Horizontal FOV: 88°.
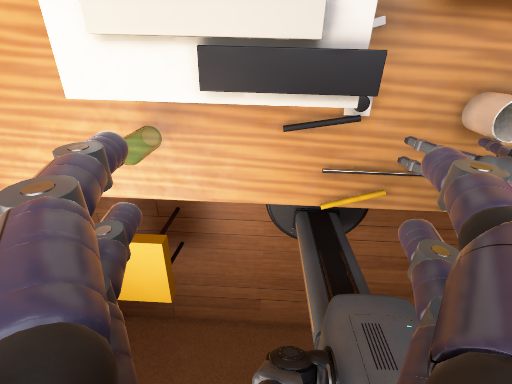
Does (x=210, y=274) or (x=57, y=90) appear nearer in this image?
(x=57, y=90)

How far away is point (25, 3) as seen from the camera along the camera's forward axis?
1.823 ft

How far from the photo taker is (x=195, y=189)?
2.412 feet

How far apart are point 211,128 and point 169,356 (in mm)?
2109

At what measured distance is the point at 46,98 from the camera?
0.642 m

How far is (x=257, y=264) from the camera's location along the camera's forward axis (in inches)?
80.93

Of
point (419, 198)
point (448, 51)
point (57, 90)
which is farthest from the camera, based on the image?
point (419, 198)

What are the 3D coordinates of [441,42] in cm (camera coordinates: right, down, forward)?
(38.6, -31.1, 55.4)

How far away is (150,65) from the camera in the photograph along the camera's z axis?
0.396 metres

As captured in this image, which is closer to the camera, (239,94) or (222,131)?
(239,94)

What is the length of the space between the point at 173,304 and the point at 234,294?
553mm

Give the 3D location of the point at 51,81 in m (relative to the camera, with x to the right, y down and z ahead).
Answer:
(-0.478, -0.258, 0.623)

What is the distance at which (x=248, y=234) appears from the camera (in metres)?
1.932

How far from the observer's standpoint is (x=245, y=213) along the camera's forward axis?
1.853m

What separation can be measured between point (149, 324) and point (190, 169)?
216.2cm

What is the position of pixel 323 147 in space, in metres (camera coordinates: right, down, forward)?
(0.169, -0.111, 0.666)

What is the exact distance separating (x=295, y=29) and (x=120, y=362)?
1.278 ft

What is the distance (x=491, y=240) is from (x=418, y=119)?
67.1 centimetres

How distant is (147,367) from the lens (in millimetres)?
2008

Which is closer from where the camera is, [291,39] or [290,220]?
[291,39]

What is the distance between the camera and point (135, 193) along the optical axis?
2.458 ft

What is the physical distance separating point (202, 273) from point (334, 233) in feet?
4.027

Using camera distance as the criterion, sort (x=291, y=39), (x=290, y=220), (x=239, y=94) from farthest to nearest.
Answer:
(x=290, y=220)
(x=239, y=94)
(x=291, y=39)
